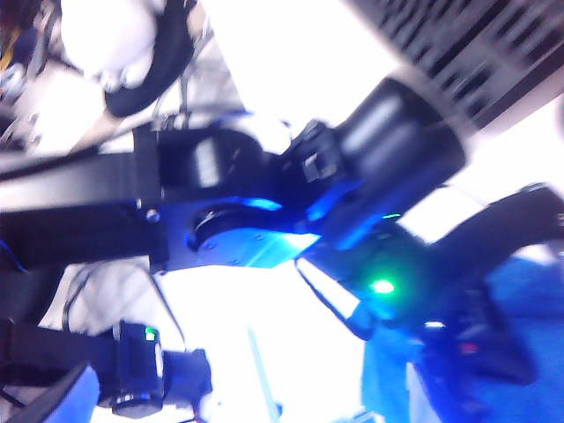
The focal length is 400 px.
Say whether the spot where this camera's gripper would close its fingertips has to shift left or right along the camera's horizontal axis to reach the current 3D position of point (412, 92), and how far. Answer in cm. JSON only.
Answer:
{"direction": "right", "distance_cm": 7.1}

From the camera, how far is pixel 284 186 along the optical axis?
20.7 centimetres

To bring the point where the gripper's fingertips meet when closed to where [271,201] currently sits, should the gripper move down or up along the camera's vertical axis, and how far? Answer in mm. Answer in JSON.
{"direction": "up", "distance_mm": 41}

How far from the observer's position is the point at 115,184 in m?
0.17

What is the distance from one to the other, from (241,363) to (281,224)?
0.32m

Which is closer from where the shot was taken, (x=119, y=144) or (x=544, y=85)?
(x=119, y=144)

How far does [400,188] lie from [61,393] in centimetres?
15.2

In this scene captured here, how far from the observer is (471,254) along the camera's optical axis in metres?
0.23

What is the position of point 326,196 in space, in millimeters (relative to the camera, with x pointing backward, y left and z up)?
(-192, -19, 6)

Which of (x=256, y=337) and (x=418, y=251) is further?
(x=256, y=337)

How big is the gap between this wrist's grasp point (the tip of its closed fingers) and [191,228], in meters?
0.10

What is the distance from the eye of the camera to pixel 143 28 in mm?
1471

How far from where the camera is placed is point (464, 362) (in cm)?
22.7

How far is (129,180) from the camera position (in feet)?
0.58

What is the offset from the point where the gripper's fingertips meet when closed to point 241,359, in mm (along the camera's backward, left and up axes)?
(-365, 43, -134)

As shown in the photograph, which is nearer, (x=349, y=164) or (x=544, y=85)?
(x=349, y=164)

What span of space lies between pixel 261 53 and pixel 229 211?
49.5 centimetres

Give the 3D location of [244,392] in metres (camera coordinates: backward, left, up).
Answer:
(-0.442, 0.047, -0.200)

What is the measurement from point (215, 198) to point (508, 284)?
0.25 metres

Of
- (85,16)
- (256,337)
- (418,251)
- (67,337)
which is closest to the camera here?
(418,251)

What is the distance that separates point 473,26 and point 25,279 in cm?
161.1

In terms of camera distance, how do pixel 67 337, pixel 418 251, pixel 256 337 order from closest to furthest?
pixel 418 251
pixel 67 337
pixel 256 337

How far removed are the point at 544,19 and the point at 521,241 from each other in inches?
8.46

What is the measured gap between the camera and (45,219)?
17.1 cm

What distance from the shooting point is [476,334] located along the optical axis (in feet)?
0.74

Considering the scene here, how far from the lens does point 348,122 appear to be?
0.624ft

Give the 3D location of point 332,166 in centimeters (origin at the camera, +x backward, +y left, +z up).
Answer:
(-18.6, -2.1, 2.1)
